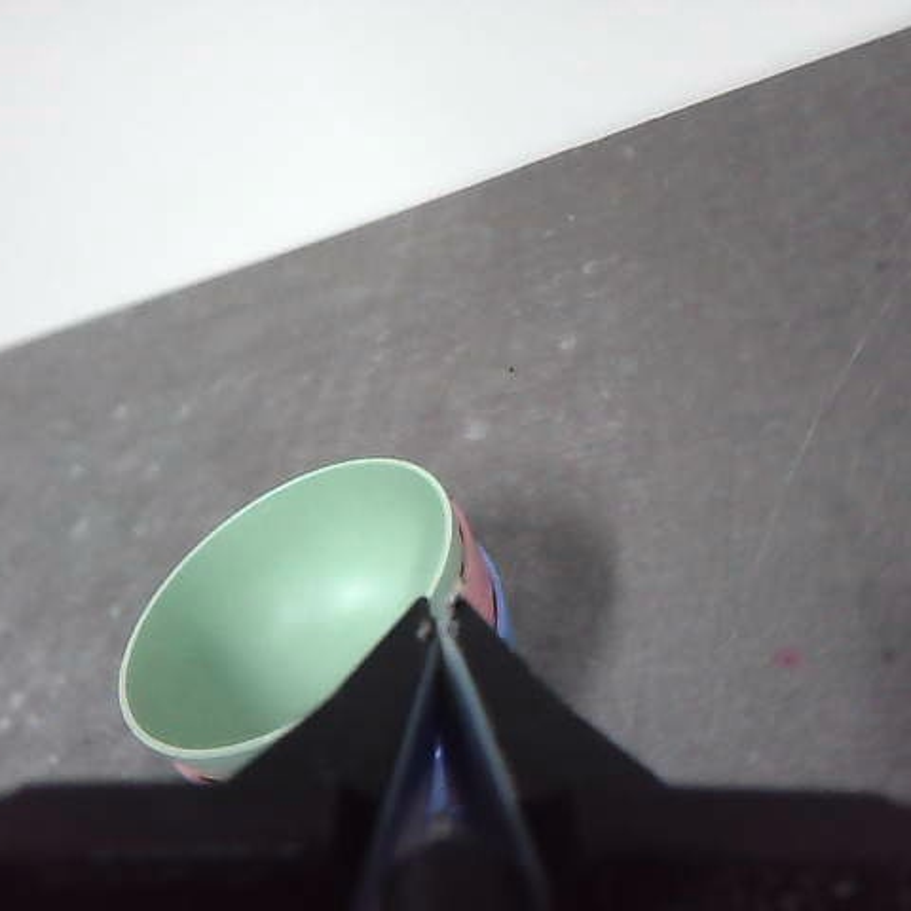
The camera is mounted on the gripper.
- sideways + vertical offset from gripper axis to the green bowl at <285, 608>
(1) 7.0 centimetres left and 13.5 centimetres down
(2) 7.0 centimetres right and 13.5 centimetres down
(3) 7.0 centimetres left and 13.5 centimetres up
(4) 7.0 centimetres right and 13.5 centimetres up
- 1
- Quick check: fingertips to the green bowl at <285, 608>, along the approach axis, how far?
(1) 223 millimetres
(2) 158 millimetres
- 1
